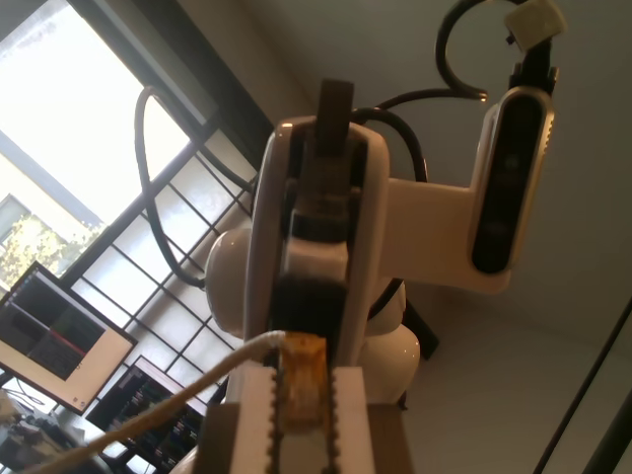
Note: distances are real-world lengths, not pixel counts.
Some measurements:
Question: distance between the spot at 214,193 and the spot at 466,111?
Answer: 1.08 meters

Question: distance between the spot at 581,456 and the spot at 174,329?
Answer: 1.83 meters

Question: distance between the spot at 107,194 and the spot at 542,447?
Answer: 2.14 meters

Question: Which of the spot at 466,111 and the spot at 581,456 is at the greater distance from the camera?
Answer: the spot at 581,456

Question: Estimate the distance from the camera to the spot at 542,447.
Answer: 2.75 meters

Question: Between the spot at 75,72 and the spot at 214,193, which is at greater depth?
Answer: the spot at 214,193

Question: Please report the distance between the lens and the spot at 107,194.
Answer: 2.40 meters

